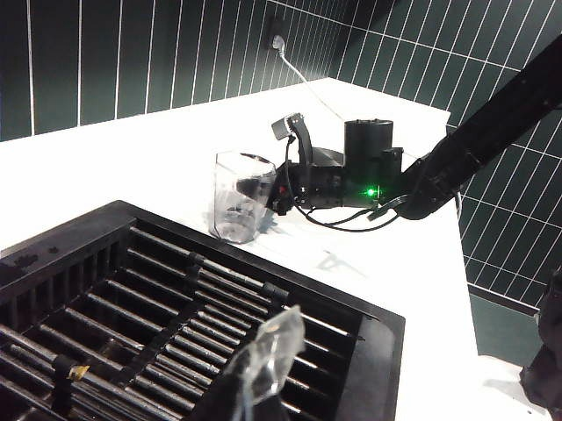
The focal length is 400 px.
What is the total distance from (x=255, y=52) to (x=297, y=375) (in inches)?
34.28

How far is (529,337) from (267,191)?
5.879ft

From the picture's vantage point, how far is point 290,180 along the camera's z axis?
52.9 centimetres

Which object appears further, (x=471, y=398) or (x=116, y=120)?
(x=116, y=120)

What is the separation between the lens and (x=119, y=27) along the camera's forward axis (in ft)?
1.954

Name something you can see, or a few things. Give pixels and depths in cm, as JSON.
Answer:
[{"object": "mug", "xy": [240, 196], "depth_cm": 48.5}]

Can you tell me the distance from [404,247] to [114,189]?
1.447 feet

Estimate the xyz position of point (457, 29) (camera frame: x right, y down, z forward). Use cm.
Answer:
(71.3, -76.8, 168.9)

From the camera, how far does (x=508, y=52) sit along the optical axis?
165.6cm

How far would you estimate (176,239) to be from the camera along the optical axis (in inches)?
19.53

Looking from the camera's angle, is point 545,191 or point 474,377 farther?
point 545,191

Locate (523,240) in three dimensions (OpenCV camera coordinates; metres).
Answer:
(1.063, 0.132, 1.813)

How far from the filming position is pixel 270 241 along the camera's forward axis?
1.791 ft

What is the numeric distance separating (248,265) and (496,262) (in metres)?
1.754

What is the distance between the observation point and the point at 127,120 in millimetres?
682

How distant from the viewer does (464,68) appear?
5.659ft

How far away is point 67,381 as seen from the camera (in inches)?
12.18

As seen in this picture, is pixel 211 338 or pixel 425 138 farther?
pixel 425 138
